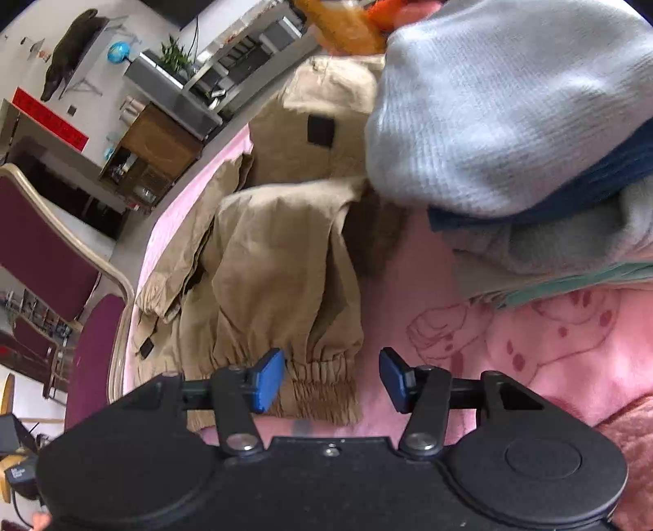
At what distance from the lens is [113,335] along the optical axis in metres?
0.481

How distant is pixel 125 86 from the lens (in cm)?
155.5

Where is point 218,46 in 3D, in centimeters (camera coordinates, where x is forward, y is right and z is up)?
(153.4, -80.5, 167.4)

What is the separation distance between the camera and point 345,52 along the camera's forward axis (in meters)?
0.335

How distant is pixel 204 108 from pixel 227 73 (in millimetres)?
310

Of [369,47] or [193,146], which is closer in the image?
[369,47]

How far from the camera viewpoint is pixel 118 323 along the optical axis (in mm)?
496

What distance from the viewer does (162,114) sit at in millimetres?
1734

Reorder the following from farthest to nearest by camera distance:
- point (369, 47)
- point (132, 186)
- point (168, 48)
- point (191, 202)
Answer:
1. point (132, 186)
2. point (168, 48)
3. point (191, 202)
4. point (369, 47)

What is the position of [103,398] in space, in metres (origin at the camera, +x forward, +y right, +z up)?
(0.393, -0.406, -0.207)

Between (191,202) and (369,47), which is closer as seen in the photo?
(369,47)

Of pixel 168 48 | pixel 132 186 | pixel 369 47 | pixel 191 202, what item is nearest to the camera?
pixel 369 47

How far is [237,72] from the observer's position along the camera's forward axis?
1721 mm

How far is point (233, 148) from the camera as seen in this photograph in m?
0.452

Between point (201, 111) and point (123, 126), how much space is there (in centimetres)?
75.1

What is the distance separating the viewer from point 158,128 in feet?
5.582

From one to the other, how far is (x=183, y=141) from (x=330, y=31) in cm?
204.5

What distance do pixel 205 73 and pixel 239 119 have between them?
0.488m

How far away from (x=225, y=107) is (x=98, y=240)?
7.131ft

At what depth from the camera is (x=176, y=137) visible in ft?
5.999

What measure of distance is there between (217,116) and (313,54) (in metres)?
0.837

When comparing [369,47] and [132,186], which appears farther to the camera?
[132,186]

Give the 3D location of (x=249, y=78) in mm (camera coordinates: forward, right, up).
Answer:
(1727, -580, 1450)
